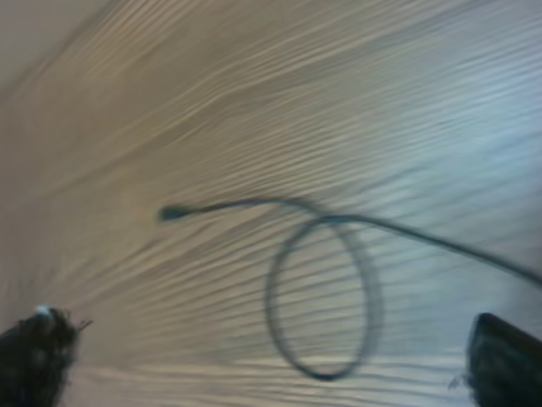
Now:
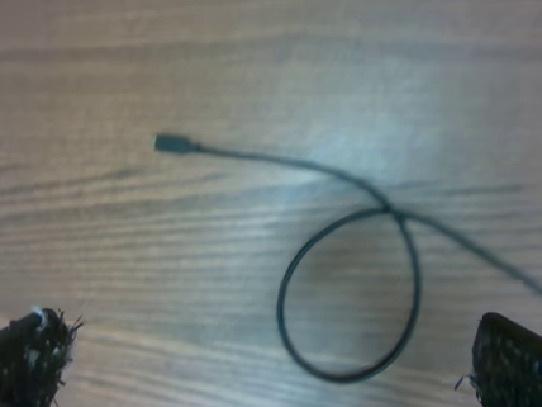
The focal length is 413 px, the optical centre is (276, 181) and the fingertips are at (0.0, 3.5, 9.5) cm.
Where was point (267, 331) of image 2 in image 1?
[267, 345]
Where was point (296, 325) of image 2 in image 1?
[288, 335]
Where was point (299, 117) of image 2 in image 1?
[241, 163]
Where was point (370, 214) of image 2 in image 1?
[311, 227]
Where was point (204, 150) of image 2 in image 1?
[189, 211]
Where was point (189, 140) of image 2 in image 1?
[179, 207]
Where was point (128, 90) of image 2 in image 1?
[138, 183]
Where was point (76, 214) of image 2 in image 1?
[132, 283]
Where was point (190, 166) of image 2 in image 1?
[186, 226]
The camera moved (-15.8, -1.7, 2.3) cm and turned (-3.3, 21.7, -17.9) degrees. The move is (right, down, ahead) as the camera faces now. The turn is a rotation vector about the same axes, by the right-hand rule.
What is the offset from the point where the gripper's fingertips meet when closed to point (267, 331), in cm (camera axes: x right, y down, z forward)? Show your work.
In image 1: (267, 345)
Lens distortion: small
With the camera's turn undone = (267, 345) rotated by (3.3, -21.7, 17.9) degrees = (53, 297)
Parallax in x = 53 - 267 = -214 px
Pixels from centre = 53 - 276 = -223 px
Depth = (focal length · move right - pixels from centre · move ahead) / parallax = (413 · (-15.8) - (-223) · 2.3) / (-214) = (-6525.4 - (-512.9)) / (-214) = -6012.5 / (-214) = 28.1 cm
Right of the camera = (x - centre x) · depth / focal length = (267 - 276) · 28.1 / 413 = -0.6 cm
Down from the camera = (y - centre y) · depth / focal length = (331 - 181) · 28.1 / 413 = 10.2 cm
Offset = (right, down, depth) - fingertips = (-0.6, 10.2, 28.1) - (0.0, 3.5, 9.5) = (-0.6, 6.7, 18.6) cm
Between the fingers? no
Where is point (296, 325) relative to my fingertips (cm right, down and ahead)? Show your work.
In image 1: (288, 335)
Lens distortion: small
With the camera's turn undone = (288, 335) rotated by (3.3, -21.7, 17.9) degrees = (80, 291)
Parallax in x = 80 - 296 = -216 px
Pixels from centre = 80 - 276 = -196 px
Depth = (focal length · move right - pixels from centre · move ahead) / parallax = (413 · (-15.8) - (-196) · 2.3) / (-216) = (-6525.4 - (-450.8)) / (-216) = -6074.6 / (-216) = 28.1 cm
Right of the camera = (x - centre x) · depth / focal length = (296 - 276) · 28.1 / 413 = 1.4 cm
Down from the camera = (y - centre y) · depth / focal length = (325 - 181) · 28.1 / 413 = 9.8 cm
Offset = (right, down, depth) - fingertips = (1.4, 9.8, 28.1) - (0.0, 3.5, 9.5) = (1.4, 6.3, 18.6) cm
Between the fingers? no
